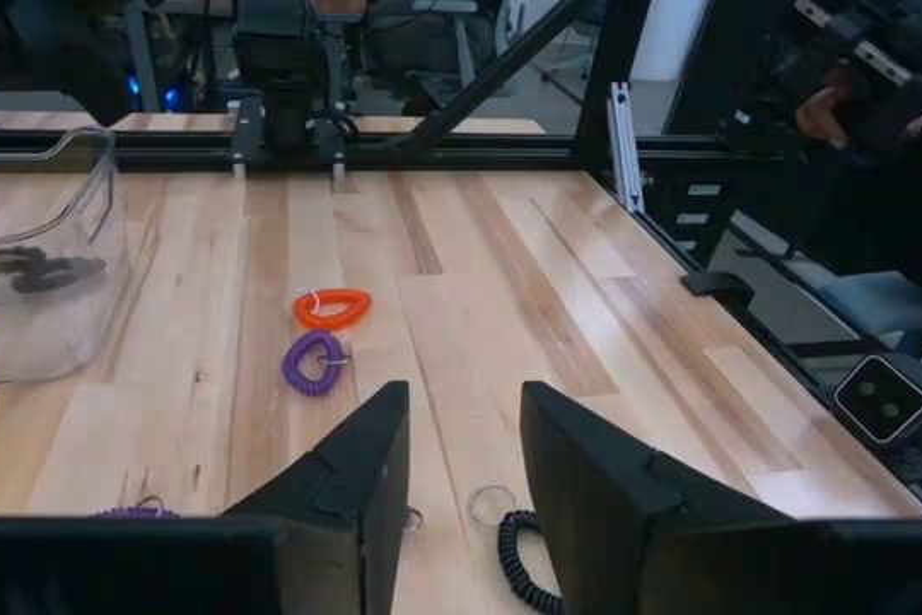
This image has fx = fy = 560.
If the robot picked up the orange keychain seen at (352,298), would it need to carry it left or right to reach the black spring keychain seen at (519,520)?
right
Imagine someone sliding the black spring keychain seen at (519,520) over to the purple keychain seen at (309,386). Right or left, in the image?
left
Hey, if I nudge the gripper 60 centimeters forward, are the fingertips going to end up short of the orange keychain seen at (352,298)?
no
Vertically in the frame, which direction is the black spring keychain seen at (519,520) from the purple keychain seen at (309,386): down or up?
down
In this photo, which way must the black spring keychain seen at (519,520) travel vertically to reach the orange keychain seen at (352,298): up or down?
up
